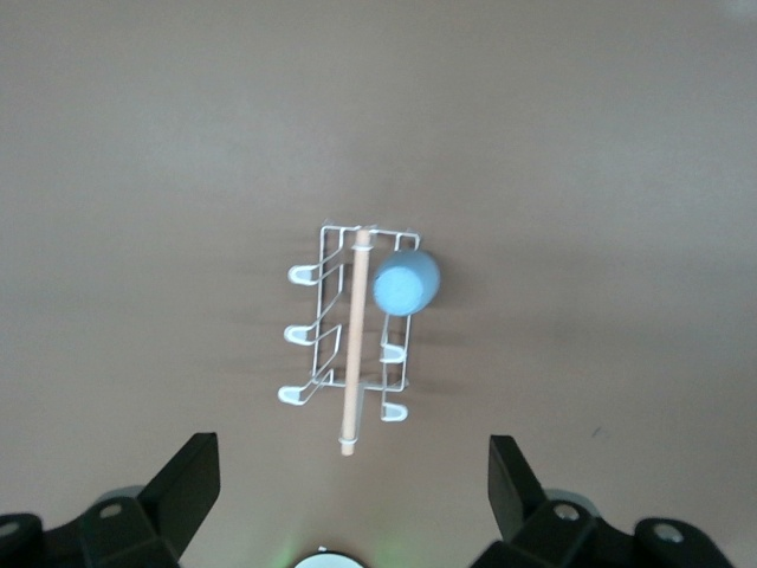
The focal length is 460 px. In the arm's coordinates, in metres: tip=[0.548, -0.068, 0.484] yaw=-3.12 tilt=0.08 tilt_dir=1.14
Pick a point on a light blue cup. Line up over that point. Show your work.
Light blue cup: pixel (406, 283)
Spot straight below the gripper: (383, 297)
Gap right in the image ≈ 0.024 m
Gap up in the image ≈ 0.015 m
Image right, in the arm's axes = (cos(yaw), sin(yaw)) = (cos(-3.12), sin(-3.12)) = (-1.000, -0.022)
Image up, in the arm's axes = (-sin(yaw), cos(yaw)) = (0.022, -1.000)
Move = gap right * image right + gap up * image up = 0.024 * (-1.000, -0.022) + 0.015 * (0.022, -1.000) = (-0.024, -0.016) m
New position = tip + move = (0.548, -0.068) + (-0.024, -0.016) = (0.524, -0.084) m
Distance to move = sqrt((-0.024)^2 + (-0.016)^2) = 0.029 m
Lined up to begin with (within 0.02 m)? 0.029 >= 0.02, so no
